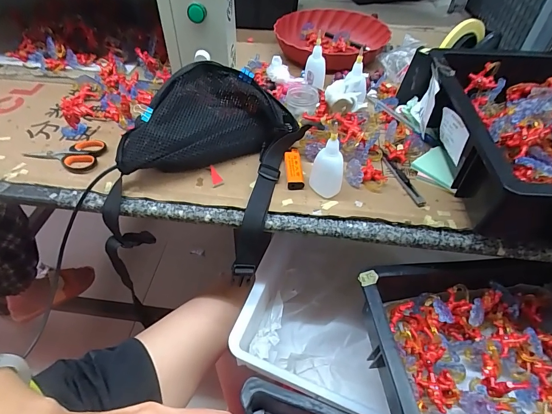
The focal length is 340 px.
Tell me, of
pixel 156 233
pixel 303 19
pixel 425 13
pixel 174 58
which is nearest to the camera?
pixel 174 58

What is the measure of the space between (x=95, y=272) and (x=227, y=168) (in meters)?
0.826

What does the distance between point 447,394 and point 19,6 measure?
1.411 meters

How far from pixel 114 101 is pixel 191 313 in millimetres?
397

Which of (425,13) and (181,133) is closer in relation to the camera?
(181,133)

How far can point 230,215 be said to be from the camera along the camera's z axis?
0.446 m

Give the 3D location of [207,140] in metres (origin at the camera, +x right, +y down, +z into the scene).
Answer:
(-0.096, -0.092, 0.466)

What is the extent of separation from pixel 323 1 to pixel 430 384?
114.2cm

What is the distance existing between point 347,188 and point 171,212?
24.3 centimetres

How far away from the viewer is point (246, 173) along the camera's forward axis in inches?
19.30

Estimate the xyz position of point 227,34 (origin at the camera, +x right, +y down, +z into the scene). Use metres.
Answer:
(-0.089, -0.318, 0.623)

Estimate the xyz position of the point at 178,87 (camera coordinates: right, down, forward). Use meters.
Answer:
(-0.135, -0.164, 0.462)

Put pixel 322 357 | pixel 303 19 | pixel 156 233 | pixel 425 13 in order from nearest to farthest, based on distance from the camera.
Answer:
pixel 322 357 < pixel 303 19 < pixel 425 13 < pixel 156 233

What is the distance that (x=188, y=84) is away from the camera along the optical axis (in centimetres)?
47.3

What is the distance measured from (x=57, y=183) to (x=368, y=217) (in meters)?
0.438

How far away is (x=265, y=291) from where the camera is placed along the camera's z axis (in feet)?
1.896

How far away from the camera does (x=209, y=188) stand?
0.467 metres

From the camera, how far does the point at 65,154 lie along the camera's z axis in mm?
509

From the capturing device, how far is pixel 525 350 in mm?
443

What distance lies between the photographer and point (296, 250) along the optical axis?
2.096 ft

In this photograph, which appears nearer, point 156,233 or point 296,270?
point 296,270

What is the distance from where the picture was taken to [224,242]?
4.277 ft

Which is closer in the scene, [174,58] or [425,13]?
[174,58]
